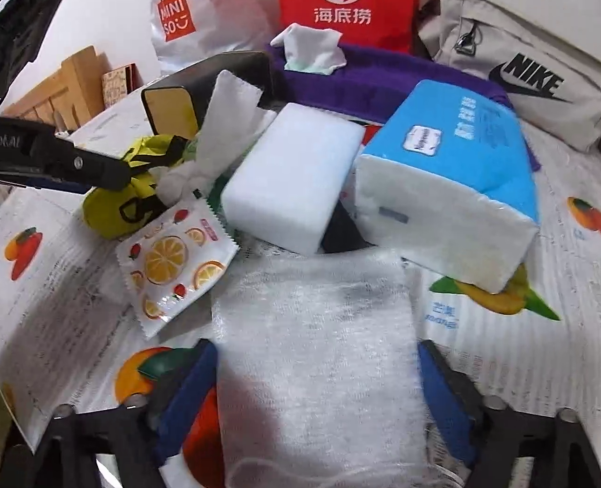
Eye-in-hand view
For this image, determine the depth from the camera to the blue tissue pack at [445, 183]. 10.4 cm
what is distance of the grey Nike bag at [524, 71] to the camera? 25.6 cm
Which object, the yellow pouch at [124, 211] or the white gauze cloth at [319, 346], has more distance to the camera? the yellow pouch
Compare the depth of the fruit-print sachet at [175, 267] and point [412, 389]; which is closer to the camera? point [412, 389]
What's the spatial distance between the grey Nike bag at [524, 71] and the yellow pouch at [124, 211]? 49.2 cm
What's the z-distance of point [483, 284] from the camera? 12.7 cm
